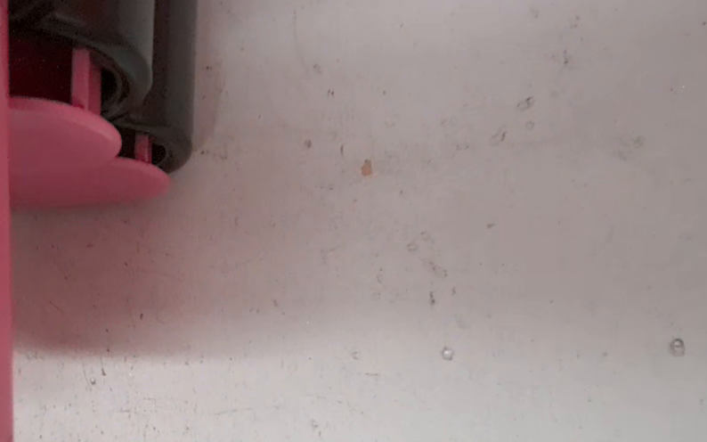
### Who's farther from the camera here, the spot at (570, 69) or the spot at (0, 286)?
I think the spot at (570, 69).

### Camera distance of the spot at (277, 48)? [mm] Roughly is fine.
It's 281 millimeters away.

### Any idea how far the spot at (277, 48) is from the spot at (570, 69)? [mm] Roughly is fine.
Straight line: 118 millimeters.

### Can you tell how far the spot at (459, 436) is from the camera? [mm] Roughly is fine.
Maybe 248 millimeters.

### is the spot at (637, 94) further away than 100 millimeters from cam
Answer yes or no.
Yes.

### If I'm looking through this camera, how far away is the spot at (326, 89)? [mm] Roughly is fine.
Maybe 278 millimeters.

